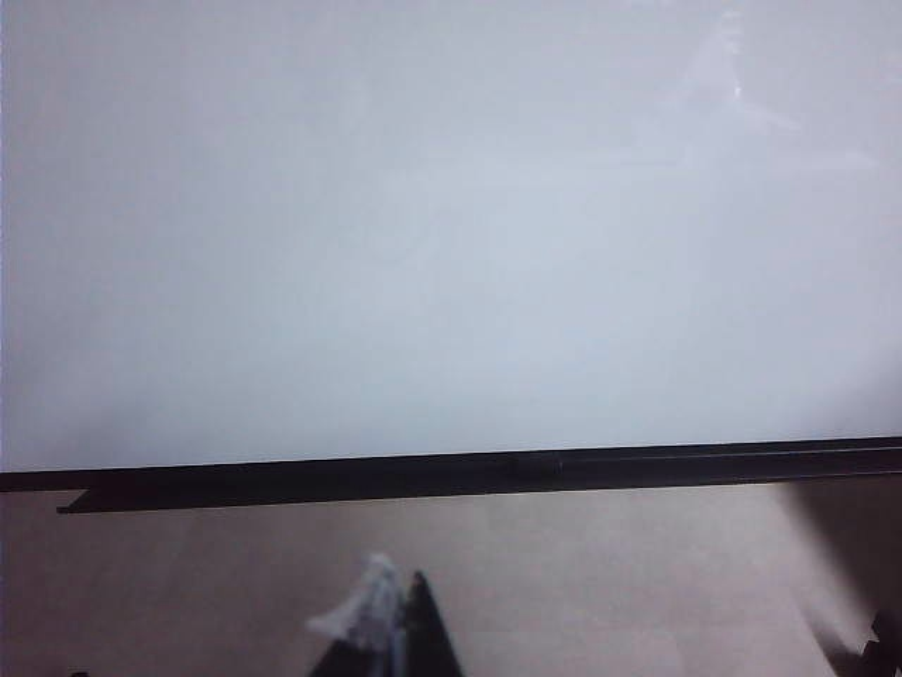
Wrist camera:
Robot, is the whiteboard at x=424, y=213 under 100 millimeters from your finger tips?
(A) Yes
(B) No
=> B
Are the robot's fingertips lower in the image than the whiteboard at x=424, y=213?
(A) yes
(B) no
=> A
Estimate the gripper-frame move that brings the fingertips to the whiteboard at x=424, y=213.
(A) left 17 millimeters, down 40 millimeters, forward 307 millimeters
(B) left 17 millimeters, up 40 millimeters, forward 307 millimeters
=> A
